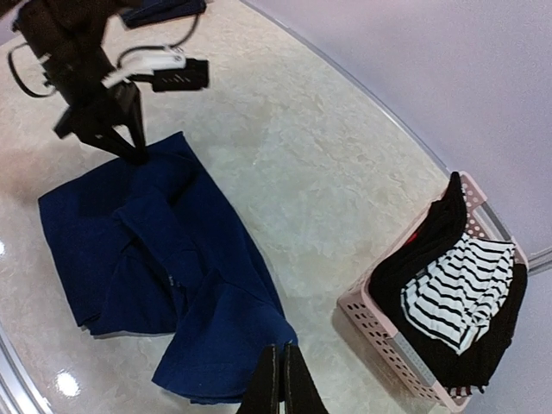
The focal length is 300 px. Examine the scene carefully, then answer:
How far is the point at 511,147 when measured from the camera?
40.4cm

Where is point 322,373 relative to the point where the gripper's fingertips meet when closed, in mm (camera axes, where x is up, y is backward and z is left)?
(-144, -211, -51)

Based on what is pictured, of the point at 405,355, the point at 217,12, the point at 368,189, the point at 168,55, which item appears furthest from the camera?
the point at 217,12

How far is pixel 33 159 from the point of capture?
1.056 ft

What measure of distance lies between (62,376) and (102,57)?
33.2 cm

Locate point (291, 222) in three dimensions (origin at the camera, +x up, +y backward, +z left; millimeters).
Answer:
(-22, -381, -18)

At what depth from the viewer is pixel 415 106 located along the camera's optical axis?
0.516 meters

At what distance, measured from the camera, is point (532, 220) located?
0.430 m

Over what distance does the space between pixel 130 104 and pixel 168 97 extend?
20.6cm

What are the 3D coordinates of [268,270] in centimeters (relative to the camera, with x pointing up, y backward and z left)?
(-7.4, -33.2, 1.0)

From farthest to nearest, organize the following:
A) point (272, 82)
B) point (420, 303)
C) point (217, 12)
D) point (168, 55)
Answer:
1. point (217, 12)
2. point (272, 82)
3. point (420, 303)
4. point (168, 55)

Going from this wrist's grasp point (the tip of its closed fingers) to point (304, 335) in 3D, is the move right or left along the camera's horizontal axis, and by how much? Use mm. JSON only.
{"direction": "right", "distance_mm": 30}

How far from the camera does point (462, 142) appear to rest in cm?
47.9

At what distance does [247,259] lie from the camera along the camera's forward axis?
313 mm

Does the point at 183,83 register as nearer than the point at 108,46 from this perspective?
Yes

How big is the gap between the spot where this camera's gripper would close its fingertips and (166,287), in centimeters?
22.6

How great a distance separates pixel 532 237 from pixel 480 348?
1.162 ft

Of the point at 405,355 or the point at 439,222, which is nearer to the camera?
the point at 405,355

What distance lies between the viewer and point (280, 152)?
427mm

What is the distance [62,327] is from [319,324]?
0.997 ft

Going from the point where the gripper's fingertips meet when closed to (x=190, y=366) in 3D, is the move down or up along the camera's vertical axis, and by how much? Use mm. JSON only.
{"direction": "down", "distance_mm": 94}

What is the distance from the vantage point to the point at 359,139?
48.1 centimetres

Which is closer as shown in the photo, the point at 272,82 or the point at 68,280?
the point at 68,280

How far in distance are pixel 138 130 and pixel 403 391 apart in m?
0.443

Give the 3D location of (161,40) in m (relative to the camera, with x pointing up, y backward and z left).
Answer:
(0.322, -0.483, 0.226)

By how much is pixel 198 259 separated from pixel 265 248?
0.307 feet

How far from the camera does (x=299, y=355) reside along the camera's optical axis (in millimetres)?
83
